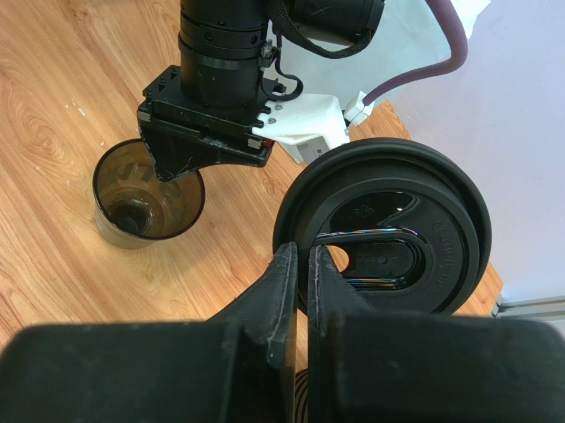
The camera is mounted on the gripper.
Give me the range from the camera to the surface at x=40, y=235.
I'd estimate 0.346 metres.

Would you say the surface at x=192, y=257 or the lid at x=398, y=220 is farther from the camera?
That would be the surface at x=192, y=257.

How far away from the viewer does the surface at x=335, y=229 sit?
Around 0.146 metres.

